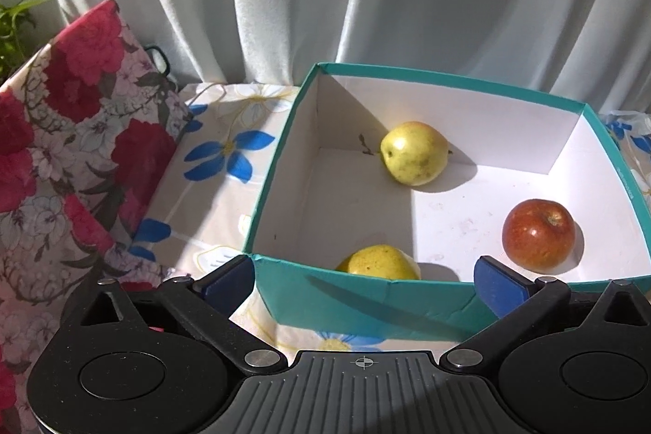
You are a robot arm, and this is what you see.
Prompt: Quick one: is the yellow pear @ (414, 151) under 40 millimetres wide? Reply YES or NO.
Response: NO

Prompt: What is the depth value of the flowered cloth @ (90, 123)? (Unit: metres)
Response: Approximately 0.252 metres.

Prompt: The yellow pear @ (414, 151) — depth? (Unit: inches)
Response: Approximately 12.4 inches.

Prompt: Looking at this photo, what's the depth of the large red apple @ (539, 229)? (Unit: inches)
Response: The camera is 10.2 inches from the large red apple @ (539, 229).

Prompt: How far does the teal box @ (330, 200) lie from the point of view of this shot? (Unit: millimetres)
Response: The depth is 333 millimetres.

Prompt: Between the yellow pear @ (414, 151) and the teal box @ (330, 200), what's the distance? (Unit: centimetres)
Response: approx 9.4 centimetres

